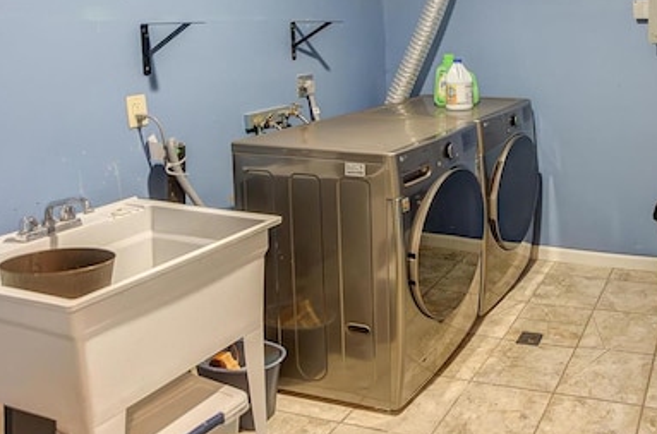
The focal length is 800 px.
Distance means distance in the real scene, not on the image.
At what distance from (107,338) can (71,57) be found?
0.98m

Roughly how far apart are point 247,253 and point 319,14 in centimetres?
176

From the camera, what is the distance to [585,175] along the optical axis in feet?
13.1

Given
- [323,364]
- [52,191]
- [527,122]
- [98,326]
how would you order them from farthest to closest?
[527,122] > [323,364] > [52,191] > [98,326]

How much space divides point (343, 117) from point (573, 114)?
1.32 meters

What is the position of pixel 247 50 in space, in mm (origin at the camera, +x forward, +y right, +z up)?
(3098, -312, 647)

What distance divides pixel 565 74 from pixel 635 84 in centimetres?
34

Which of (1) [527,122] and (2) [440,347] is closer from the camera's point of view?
(2) [440,347]

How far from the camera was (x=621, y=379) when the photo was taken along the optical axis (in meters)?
2.84

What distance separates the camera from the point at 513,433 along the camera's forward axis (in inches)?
99.8

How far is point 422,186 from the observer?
259cm

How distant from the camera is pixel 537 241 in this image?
4.19 meters

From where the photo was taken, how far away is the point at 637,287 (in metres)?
3.73

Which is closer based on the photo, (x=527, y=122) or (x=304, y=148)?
(x=304, y=148)

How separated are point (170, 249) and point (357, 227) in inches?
22.7

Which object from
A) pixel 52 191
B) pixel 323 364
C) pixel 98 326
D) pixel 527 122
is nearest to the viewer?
pixel 98 326

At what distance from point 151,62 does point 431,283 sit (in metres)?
1.19

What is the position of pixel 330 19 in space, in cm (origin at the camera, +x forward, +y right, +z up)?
(367, 1, 91)

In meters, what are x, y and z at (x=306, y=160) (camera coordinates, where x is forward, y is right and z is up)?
(2.58, -0.07, 0.18)

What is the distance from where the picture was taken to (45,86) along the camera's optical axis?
228cm

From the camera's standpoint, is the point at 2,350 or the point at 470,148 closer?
the point at 2,350

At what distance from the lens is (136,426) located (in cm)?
200

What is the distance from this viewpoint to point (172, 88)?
2.74 meters
